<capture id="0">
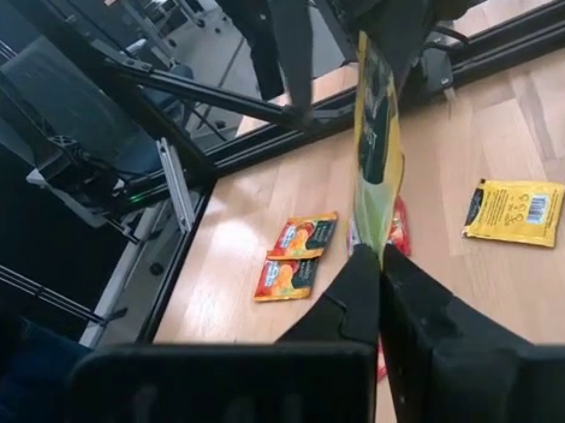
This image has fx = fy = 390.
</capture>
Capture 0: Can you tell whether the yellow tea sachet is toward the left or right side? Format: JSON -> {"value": "right"}
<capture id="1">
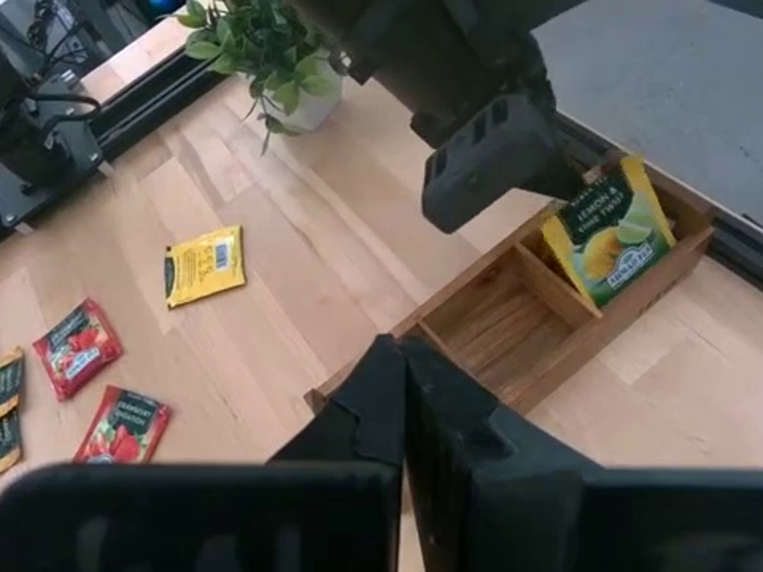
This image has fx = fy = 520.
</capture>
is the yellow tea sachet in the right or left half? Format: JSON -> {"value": "left"}
